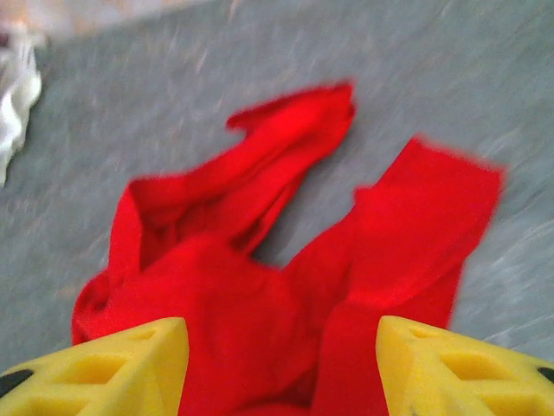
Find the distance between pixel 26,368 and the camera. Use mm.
Depth: 64 millimeters.
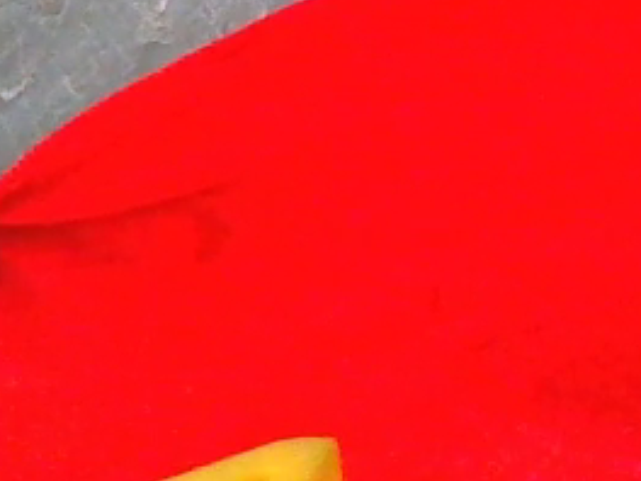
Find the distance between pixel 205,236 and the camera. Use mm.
Depth: 263 millimeters.
